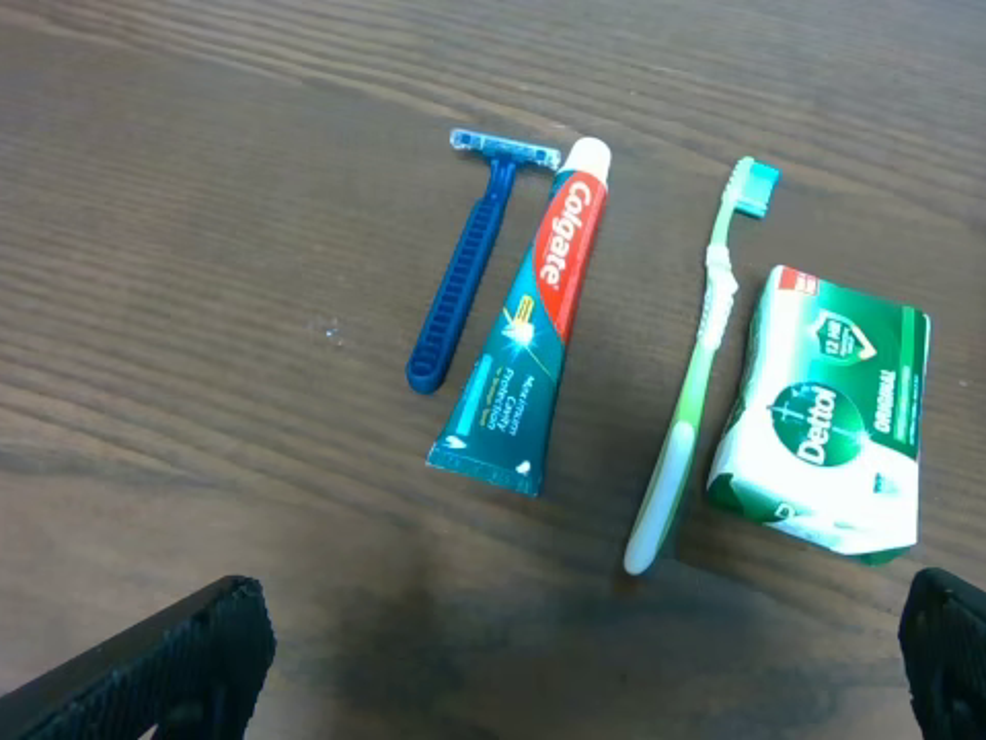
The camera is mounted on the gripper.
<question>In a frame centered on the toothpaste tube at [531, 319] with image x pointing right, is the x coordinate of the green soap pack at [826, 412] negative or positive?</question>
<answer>positive</answer>
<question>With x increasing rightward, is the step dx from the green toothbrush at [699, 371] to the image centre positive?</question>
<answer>no</answer>
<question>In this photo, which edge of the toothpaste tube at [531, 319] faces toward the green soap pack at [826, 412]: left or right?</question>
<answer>right</answer>
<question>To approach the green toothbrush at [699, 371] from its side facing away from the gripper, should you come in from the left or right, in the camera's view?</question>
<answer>right</answer>
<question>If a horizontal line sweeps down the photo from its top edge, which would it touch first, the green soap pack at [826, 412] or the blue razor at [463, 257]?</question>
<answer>the blue razor</answer>
